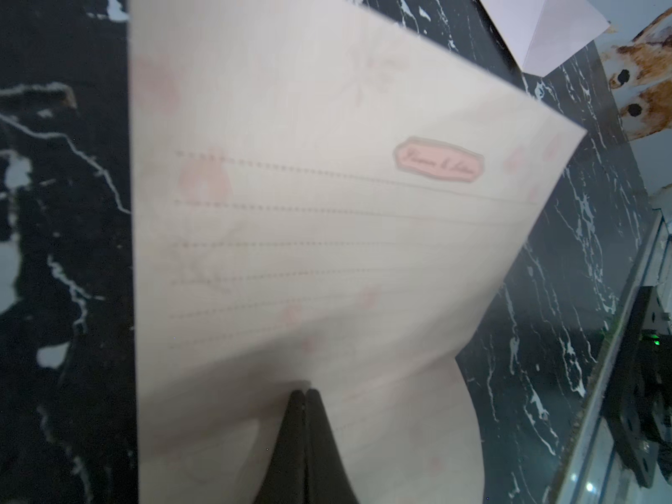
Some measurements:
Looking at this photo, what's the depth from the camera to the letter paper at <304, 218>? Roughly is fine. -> The camera is 0.07 metres from the letter paper at <304, 218>.
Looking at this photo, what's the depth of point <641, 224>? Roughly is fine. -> The camera is 0.41 metres from point <641, 224>.
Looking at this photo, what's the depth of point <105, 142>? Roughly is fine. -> The camera is 0.07 metres from point <105, 142>.
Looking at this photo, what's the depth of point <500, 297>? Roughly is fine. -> The camera is 0.18 metres from point <500, 297>.
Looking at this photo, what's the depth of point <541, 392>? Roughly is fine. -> The camera is 0.20 metres from point <541, 392>.
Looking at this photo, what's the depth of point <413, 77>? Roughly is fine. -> The camera is 0.07 metres from point <413, 77>.
